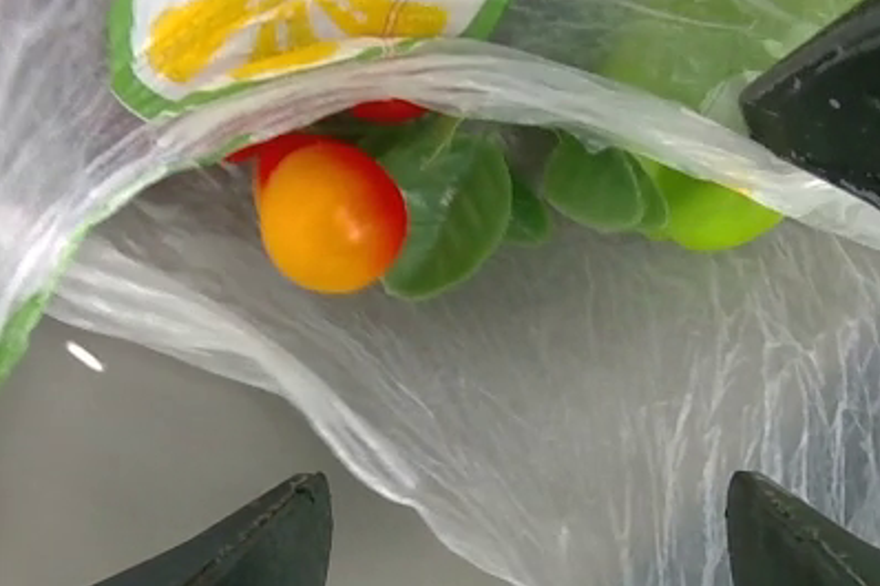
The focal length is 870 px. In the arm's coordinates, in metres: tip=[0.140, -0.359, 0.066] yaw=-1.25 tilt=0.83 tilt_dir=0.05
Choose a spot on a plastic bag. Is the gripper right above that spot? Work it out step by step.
Plastic bag: at (564, 410)
Spot straight below the gripper: (473, 458)
Gap right in the picture ≈ 0.021 m
Gap up in the picture ≈ 0.010 m
Picture right, in the arm's axes = (cos(yaw), sin(yaw)) = (cos(-1.25), sin(-1.25)) = (0.315, -0.949)
Picture up, in the arm's axes = (-sin(yaw), cos(yaw)) = (0.949, 0.315)
Move = gap right * picture right + gap up * picture up = 0.021 * (0.315, -0.949) + 0.010 * (0.949, 0.315) = (0.016, -0.017) m
Goal = tip + move = (0.140, -0.359) + (0.016, -0.017) = (0.156, -0.376) m
Distance to move = sqrt(0.016^2 + (-0.017)^2) = 0.023 m
Lined up (within 0.02 m)? 0.023 >= 0.02, so no
